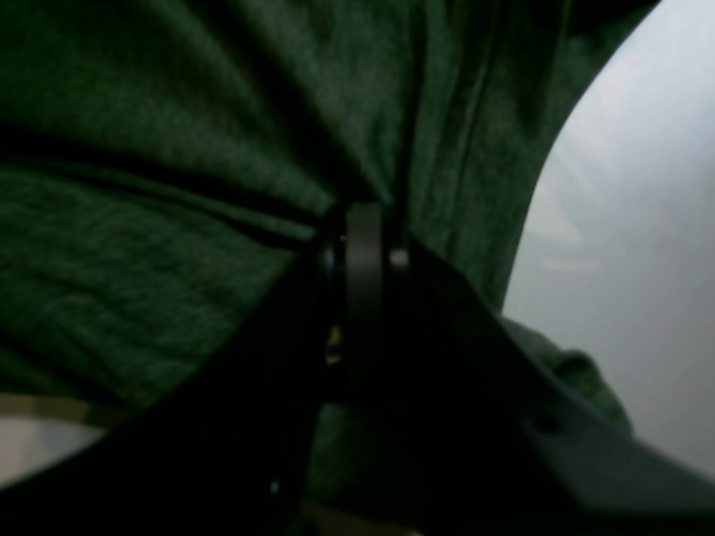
Pixel (692, 136) — depth (millimeters)? Roughly is fine. Answer: 107
Estimate depth: pixel (636, 198). (Unit: millimeters) Roughly is fine. Answer: 109
camera to pixel (656, 365) distance pls
(Unit: millimeters) Roughly is fine. Answer: 110
Is pixel (712, 171) less than 70 millimeters out from the lens? Answer: Nope
What's the distance from my viewpoint to pixel (689, 374) (millimeters)? Roughly is fine. Answer: 109
Could you estimate how far pixel (696, 207) is from the camera (millimeters)? Roughly is fine. Answer: 107
the depth at pixel (630, 120) (millimeters)? Roughly is fine. Answer: 109
how far away is pixel (689, 374) from pixel (656, 365)
(Unit: millimeters) Roughly is fine. Answer: 9
